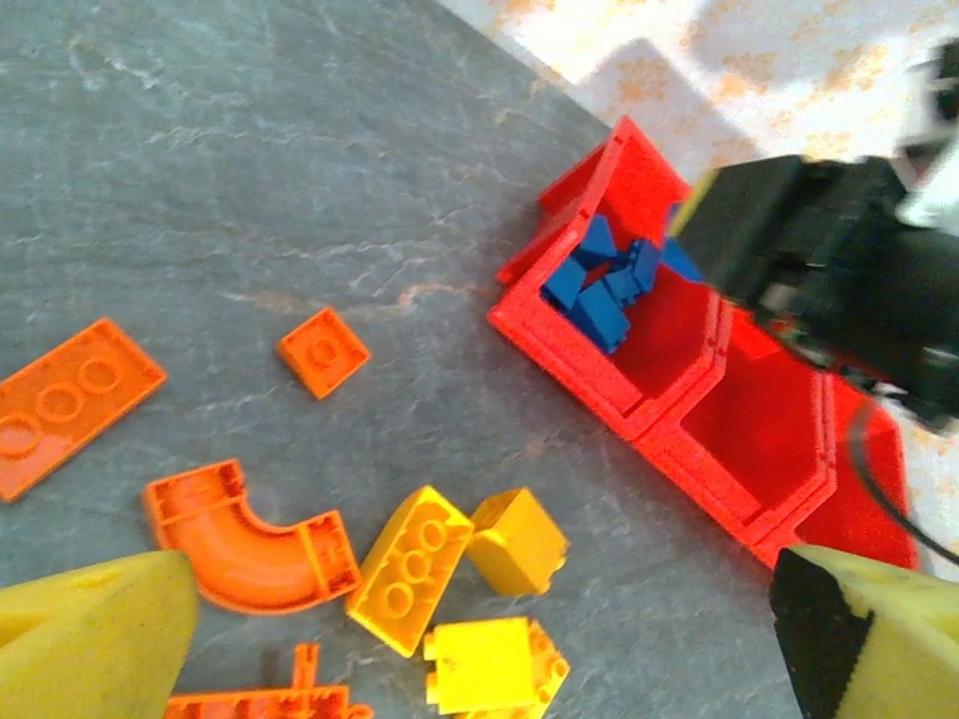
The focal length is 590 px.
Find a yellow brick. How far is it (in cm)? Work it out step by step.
Location: (411, 562)
Edge pixels: (375, 633), (442, 498)
Apparent span = sqrt((442 - 375)**2 + (633 - 498)**2) = 151 px
True span ~ 6.4 cm
Distance from the camera = focal length * true span / apparent span = 590 * 6.4 / 151 = 25.0 cm
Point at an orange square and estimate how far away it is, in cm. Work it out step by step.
Location: (321, 351)
Edge pixels: (300, 325), (346, 378)
Apparent span = sqrt((346 - 300)**2 + (378 - 325)**2) = 70 px
True span ~ 3.2 cm
Distance from the camera = focal length * true span / apparent span = 590 * 3.2 / 70 = 27.0 cm
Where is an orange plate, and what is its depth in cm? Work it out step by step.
Location: (65, 397)
Edge pixels: (29, 365), (88, 441)
Apparent span = sqrt((88 - 29)**2 + (441 - 365)**2) = 96 px
True span ~ 3.2 cm
Distance from the camera = focal length * true span / apparent span = 590 * 3.2 / 96 = 19.7 cm
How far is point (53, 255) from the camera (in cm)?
22.9
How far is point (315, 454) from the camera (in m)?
0.264
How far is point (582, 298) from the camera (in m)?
0.369
